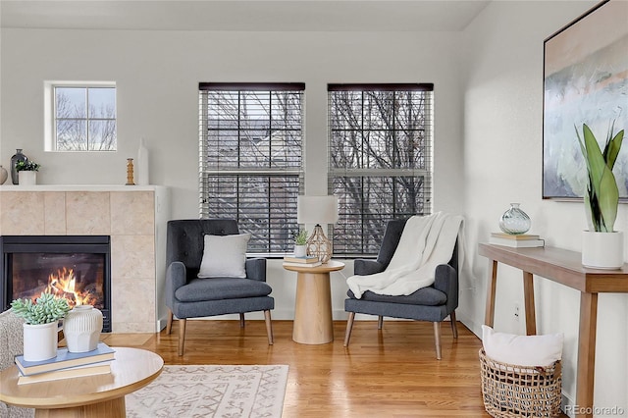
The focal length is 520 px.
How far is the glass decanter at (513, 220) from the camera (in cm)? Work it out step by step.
Edges: (498, 221), (531, 221)
Actual span ≈ 19.2 cm
Apparent span = 531 - 498 = 33 px
Distance from the camera = focal length × actual span / apparent span = 520 × 19.2 / 33 = 302.5 cm
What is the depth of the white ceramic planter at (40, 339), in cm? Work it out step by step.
Edges: (41, 324), (41, 361)
Actual span ≈ 13.0 cm
Apparent span = 361 - 324 = 37 px
Distance from the camera = focal length × actual span / apparent span = 520 × 13.0 / 37 = 182.7 cm
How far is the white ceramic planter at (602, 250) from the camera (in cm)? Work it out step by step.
Edges: (581, 250), (623, 250)
Actual span ≈ 16.7 cm
Apparent span = 623 - 581 = 42 px
Distance from the camera = focal length × actual span / apparent span = 520 × 16.7 / 42 = 206.8 cm
